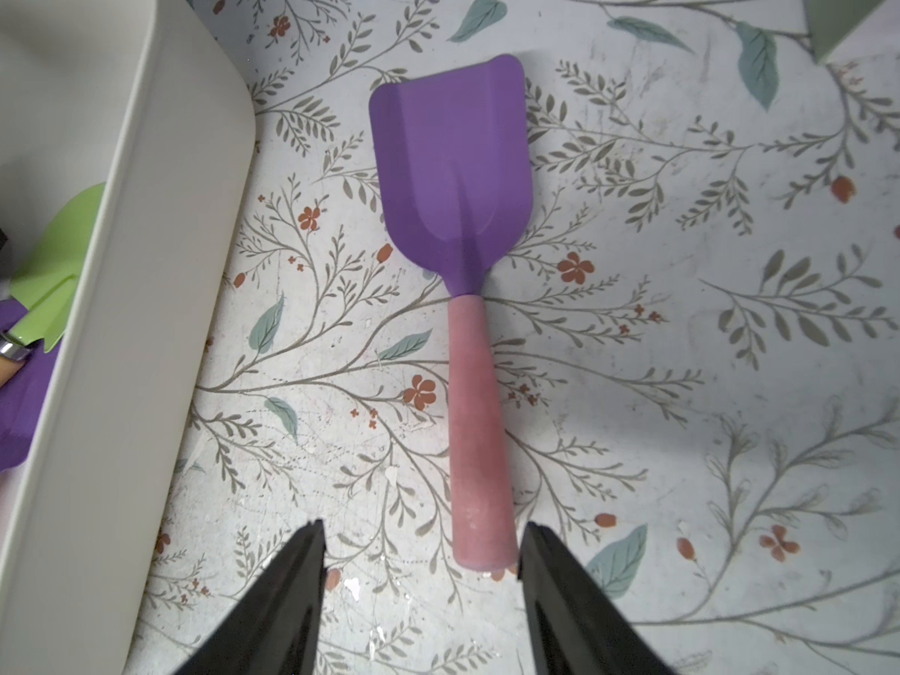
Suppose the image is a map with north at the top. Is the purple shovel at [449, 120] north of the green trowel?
yes
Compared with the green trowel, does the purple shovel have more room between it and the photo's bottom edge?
yes
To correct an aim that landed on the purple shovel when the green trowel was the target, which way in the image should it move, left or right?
left
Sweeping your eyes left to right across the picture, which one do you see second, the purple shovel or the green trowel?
the purple shovel
